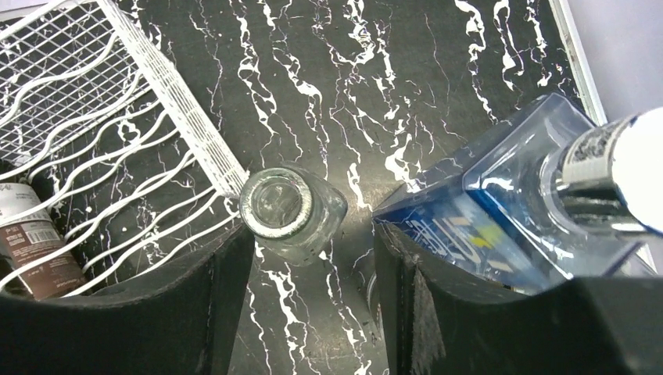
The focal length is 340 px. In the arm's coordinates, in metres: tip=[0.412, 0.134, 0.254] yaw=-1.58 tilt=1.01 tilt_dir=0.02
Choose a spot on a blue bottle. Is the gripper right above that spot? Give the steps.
Blue bottle: pixel (532, 226)
Where the gripper would land: (330, 235)
Offset right in the image ≈ 0.075 m
Offset up in the image ≈ 0.001 m
Image right, in the arm's axes = (cos(yaw), sin(yaw)) = (cos(-1.58), sin(-1.58)) = (-0.009, -1.000)
Image up, in the arm's axes = (-sin(yaw), cos(yaw)) = (1.000, -0.009)
Move = offset right × image right + offset up × image up = 0.075 × (-0.009, -1.000) + 0.001 × (1.000, -0.009) = (0.000, -0.075) m
New position = tip + move = (0.412, 0.134) + (0.000, -0.075) = (0.412, 0.059) m
Distance to move = √(0.000² + (-0.075)²) = 0.075 m
Lined up (within 0.02 m)? 0.075 ≥ 0.02, so no
